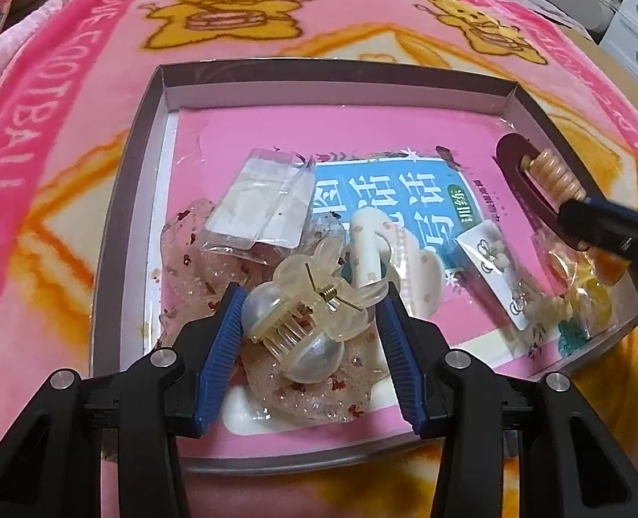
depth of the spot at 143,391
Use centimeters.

about 6.7 cm

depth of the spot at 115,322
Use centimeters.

about 12.4 cm

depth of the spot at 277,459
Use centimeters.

about 10.4 cm

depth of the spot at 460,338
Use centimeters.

about 16.8 cm

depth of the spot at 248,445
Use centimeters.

about 12.9 cm

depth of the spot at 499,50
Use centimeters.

about 36.5 cm

